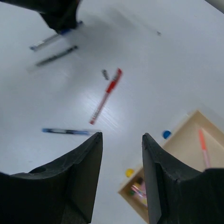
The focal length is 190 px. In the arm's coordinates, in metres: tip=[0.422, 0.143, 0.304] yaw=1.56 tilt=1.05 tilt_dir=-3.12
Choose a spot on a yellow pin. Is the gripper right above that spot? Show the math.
Yellow pin: pixel (129, 173)
Where the gripper would land: (133, 142)
Error right in the image: about -0.007 m
Error up in the image: about -0.062 m
Image right, in the arm's axes = (cos(yaw), sin(yaw)) = (cos(1.56), sin(1.56)) = (0.011, 1.000)
Image up, in the arm's axes = (-sin(yaw), cos(yaw)) = (-1.000, 0.011)
Move = error right * image right + error up * image up = -0.007 * (0.011, 1.000) + (-0.062) * (-1.000, 0.011) = (0.062, -0.008) m
Goal = tip + move = (0.422, 0.143) + (0.062, -0.008) = (0.484, 0.135) m
Length of the move = sqrt(0.062^2 + (-0.008)^2) = 0.063 m
Lined up (within 0.02 m)? 0.063 >= 0.02, so no
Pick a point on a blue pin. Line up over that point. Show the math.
Blue pin: pixel (166, 134)
Where the gripper would land: (133, 142)
Error right in the image: about 0.069 m
Error up in the image: about 0.016 m
Image right, in the arm's axes = (cos(yaw), sin(yaw)) = (cos(1.56), sin(1.56)) = (0.011, 1.000)
Image up, in the arm's axes = (-sin(yaw), cos(yaw)) = (-1.000, 0.011)
Move = error right * image right + error up * image up = 0.069 * (0.011, 1.000) + 0.016 * (-1.000, 0.011) = (-0.015, 0.069) m
Goal = tip + move = (0.422, 0.143) + (-0.015, 0.069) = (0.407, 0.212) m
Length of the move = sqrt((-0.015)^2 + 0.069^2) = 0.071 m
Already lined up (within 0.02 m)? 0.071 >= 0.02, so no
